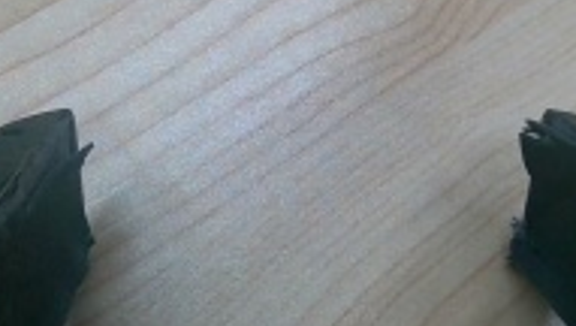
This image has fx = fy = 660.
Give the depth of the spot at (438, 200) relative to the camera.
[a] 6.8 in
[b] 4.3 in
[b] 4.3 in
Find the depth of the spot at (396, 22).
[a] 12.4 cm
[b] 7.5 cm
[a] 12.4 cm
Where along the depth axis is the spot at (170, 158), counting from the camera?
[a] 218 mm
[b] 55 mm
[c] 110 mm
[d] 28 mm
[c] 110 mm
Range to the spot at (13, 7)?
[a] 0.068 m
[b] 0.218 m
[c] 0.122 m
[c] 0.122 m
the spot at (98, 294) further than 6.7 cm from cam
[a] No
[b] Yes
[b] Yes
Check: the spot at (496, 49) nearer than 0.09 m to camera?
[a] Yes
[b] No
[b] No
